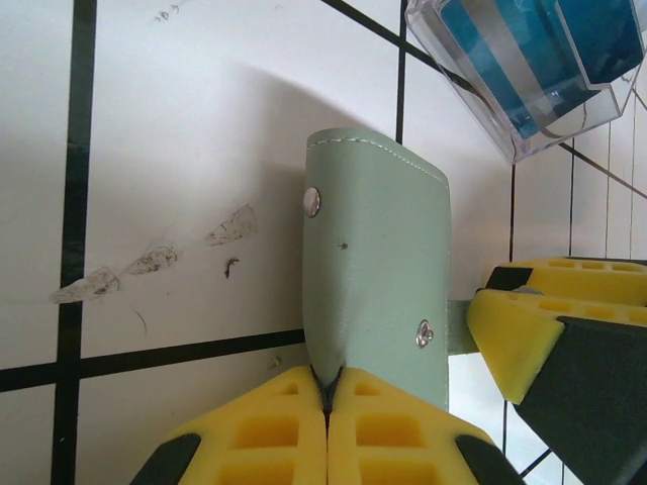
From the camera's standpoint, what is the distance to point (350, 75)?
0.412 feet

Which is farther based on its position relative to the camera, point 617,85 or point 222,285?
point 617,85

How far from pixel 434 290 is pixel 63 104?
0.344 ft

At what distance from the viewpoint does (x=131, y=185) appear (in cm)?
8.2

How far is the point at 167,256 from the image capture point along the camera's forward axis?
88mm

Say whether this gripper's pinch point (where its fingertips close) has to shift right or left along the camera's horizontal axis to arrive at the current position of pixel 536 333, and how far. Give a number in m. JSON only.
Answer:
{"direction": "right", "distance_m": 0.066}

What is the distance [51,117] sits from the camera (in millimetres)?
73

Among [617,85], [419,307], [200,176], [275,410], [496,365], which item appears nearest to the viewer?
[275,410]

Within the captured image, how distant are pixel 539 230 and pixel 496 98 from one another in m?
0.099

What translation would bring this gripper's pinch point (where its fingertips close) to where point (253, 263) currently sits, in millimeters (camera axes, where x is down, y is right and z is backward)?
(-29, -19, -9)

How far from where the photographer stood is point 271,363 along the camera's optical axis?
0.107 m

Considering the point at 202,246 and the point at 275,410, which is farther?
the point at 202,246

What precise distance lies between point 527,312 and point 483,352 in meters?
0.026

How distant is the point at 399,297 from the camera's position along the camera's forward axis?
105 millimetres

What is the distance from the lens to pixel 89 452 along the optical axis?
78mm

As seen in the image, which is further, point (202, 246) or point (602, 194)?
point (602, 194)

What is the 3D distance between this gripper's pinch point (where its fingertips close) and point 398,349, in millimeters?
24

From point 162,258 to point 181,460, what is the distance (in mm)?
44

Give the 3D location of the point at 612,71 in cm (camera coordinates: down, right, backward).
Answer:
(-7.3, 12.1, -16.5)

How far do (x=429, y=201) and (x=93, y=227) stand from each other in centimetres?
8.7

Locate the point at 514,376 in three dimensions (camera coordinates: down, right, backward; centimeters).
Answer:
(4.4, 6.4, -13.1)

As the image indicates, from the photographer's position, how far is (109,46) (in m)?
0.079

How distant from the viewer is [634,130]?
0.414 meters

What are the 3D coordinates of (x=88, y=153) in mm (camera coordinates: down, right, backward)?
(-18, -45, -77)

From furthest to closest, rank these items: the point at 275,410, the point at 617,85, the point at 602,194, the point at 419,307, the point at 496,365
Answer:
the point at 602,194 > the point at 617,85 > the point at 496,365 > the point at 419,307 > the point at 275,410

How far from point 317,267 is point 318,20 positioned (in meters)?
0.077

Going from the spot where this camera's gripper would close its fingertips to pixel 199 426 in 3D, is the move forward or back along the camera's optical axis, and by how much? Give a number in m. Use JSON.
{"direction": "back", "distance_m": 0.028}
